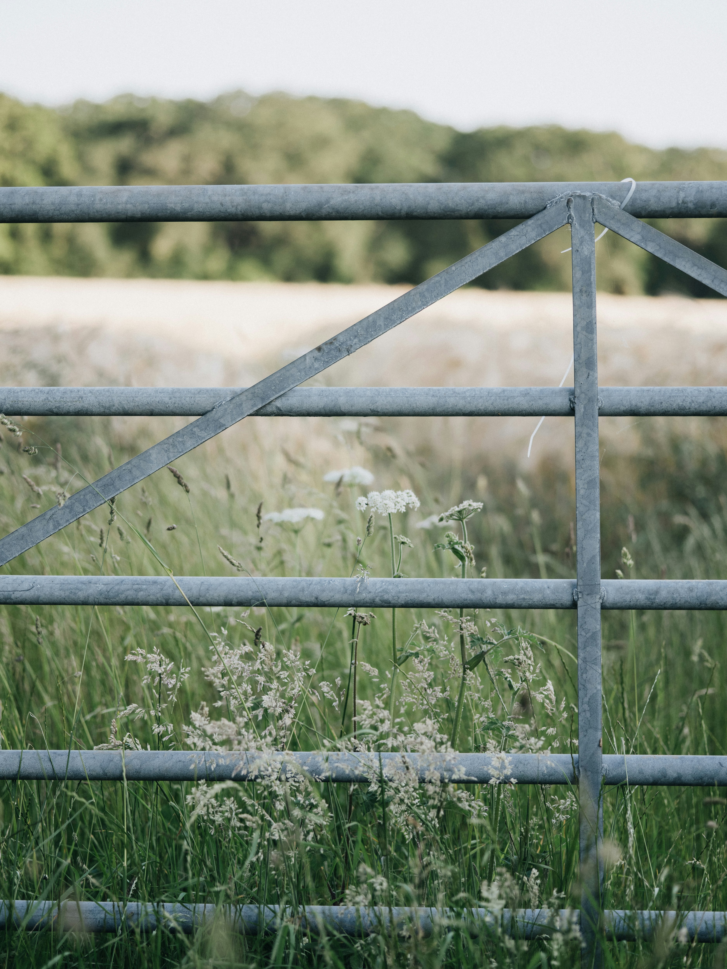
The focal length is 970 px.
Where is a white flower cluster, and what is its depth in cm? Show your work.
Pixel: (388, 501)
Edge pixels: (356, 503), (418, 499)
Size in the image = sqrt((418 - 356)^2 + (503 - 499)^2) = 62 px
Real size ≈ 7.4 cm
Depth = focal length * real size / size in the image = 970 * 7.4 / 62 = 115.8 cm
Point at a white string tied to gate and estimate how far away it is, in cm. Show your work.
Pixel: (572, 358)
Edge pixels: (529, 454), (628, 177)
Size in the image = sqrt((628 - 529)^2 + (454 - 177)^2) = 294 px
Real size ≈ 33.6 cm
Depth = focal length * real size / size in the image = 970 * 33.6 / 294 = 110.9 cm
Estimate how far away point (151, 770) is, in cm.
109.2
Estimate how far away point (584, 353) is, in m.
1.083
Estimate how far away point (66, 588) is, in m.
1.100
